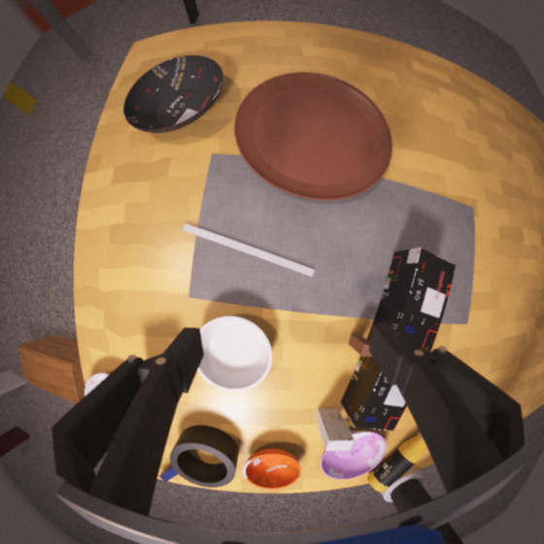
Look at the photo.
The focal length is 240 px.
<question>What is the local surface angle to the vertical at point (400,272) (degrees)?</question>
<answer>0 deg</answer>
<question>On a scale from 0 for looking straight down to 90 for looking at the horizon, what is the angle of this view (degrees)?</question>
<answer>1 deg</answer>
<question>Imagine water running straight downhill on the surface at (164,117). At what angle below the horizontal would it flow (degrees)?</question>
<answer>0 deg</answer>
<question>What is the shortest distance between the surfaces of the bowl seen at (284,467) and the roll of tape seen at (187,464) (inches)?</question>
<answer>0.4 inches</answer>
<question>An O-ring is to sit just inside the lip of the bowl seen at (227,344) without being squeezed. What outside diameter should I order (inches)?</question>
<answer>3.5 inches</answer>
